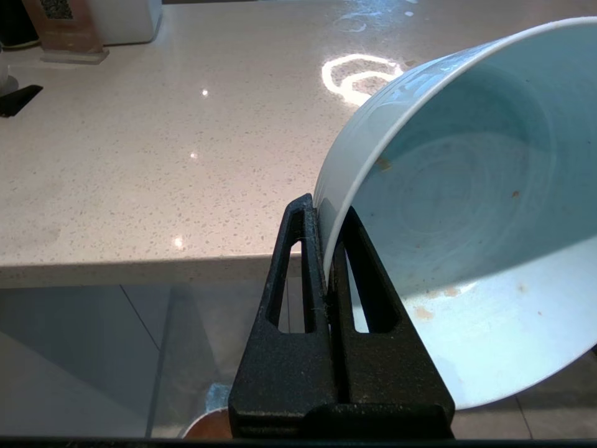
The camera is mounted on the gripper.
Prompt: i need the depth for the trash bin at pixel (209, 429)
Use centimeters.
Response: 80.6 cm

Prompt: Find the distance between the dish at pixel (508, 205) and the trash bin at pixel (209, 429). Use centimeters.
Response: 78.7 cm

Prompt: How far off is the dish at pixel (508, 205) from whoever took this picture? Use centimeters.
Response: 21.8 cm

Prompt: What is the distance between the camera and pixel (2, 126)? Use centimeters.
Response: 50.1 cm

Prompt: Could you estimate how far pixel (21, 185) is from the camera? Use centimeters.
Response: 42.8 cm

